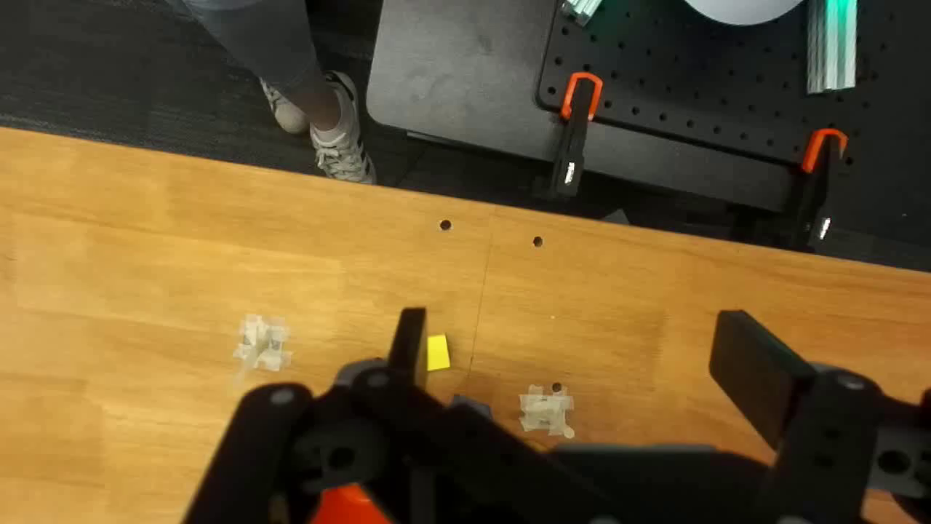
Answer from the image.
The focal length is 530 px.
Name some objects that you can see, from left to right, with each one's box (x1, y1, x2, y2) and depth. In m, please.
gray sneaker: [260, 79, 309, 135]; 1.159 m
gray sneaker: [310, 71, 376, 184]; 1.151 m
gray table: [367, 0, 794, 211]; 0.502 m
black perforated board: [538, 0, 897, 163]; 0.498 m
black orange clamp: [549, 72, 603, 198]; 0.487 m
black orange clamp: [790, 128, 849, 249]; 0.505 m
orange object: [802, 128, 848, 174]; 0.503 m

